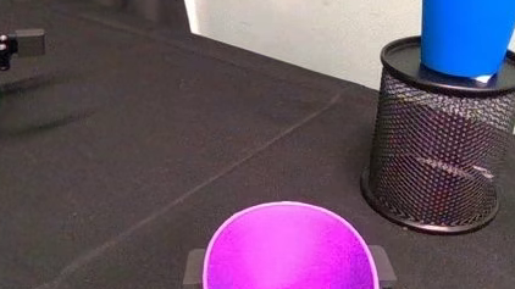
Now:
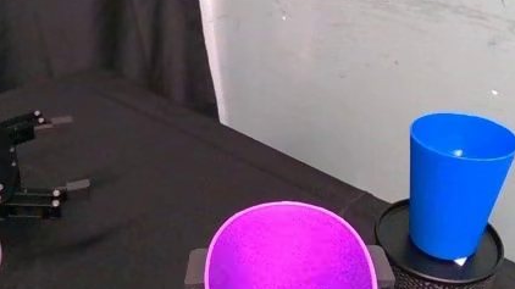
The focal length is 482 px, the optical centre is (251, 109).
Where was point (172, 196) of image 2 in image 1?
[144, 90]
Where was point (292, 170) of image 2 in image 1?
[277, 68]
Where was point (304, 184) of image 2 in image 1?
[291, 79]
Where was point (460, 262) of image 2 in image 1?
[480, 80]
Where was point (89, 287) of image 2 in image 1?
[47, 162]
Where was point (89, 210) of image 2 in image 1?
[50, 101]
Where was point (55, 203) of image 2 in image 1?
[2, 46]
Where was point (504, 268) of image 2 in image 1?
out of view
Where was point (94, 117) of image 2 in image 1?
[58, 31]
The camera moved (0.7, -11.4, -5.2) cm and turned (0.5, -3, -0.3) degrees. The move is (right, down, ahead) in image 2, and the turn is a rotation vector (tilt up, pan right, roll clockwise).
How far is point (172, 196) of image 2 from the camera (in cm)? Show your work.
In image 1: (144, 90)
Lens distortion: small
Without the rotation = (144, 90) rotated by (-0.5, 3, 0.3) degrees = (170, 94)
Parallax in y = 94 - 196 = -102 px
Pixels from centre = 94 - 109 = -15 px
Depth = (focal length * move down - pixels from centre * move ahead) / parallax = (482 * (-11.4) - (-15) * (-5.2)) / (-102) = (-5494.8 - 78) / (-102) = -5572.8 / (-102) = 54.6 cm
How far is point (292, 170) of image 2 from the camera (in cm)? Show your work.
In image 1: (277, 68)
Lens distortion: small
Without the rotation = (277, 68) rotated by (-0.5, 3, 0.3) degrees = (303, 72)
Parallax in y = 72 - 170 = -98 px
Pixels from centre = 72 - 109 = -37 px
Depth = (focal length * move down - pixels from centre * move ahead) / parallax = (482 * (-11.4) - (-37) * (-5.2)) / (-98) = (-5494.8 - 192.4) / (-98) = -5687.2 / (-98) = 58.0 cm
